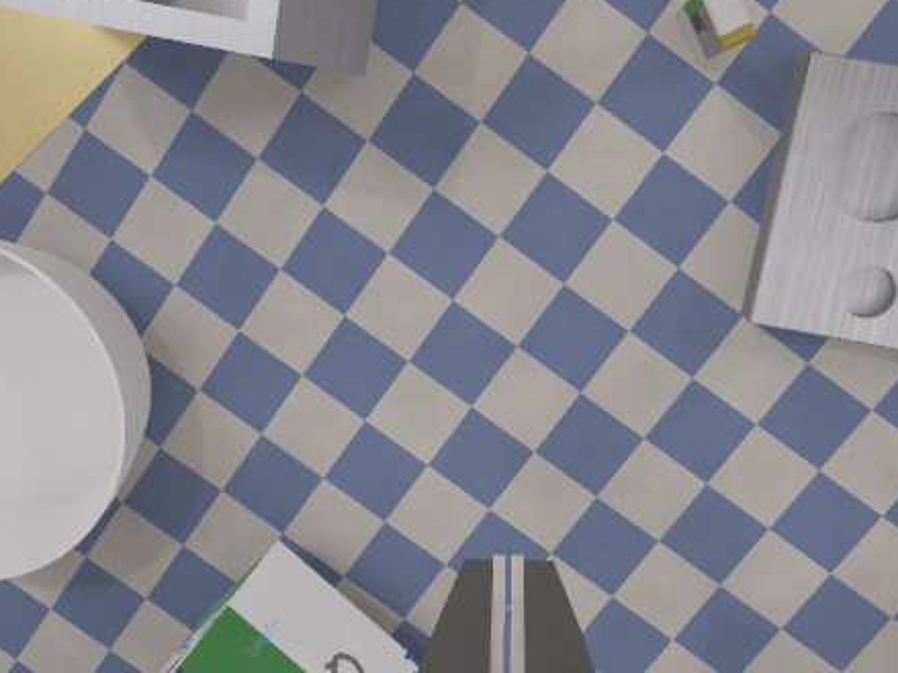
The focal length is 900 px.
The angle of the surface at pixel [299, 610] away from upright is 19°.
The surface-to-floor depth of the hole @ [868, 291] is 5 mm.
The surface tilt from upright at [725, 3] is 89°.
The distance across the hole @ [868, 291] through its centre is 14 mm.
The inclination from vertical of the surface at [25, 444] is 90°.
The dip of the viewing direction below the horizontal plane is 74°.
